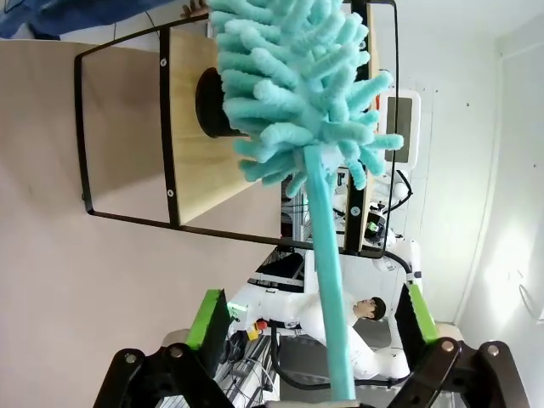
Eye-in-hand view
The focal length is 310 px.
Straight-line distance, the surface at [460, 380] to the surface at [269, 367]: 139 cm.
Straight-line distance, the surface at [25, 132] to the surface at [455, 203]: 388 cm.
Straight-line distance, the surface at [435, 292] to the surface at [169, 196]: 426 cm.
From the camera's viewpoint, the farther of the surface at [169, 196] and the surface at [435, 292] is the surface at [435, 292].
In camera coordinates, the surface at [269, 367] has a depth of 129 cm.
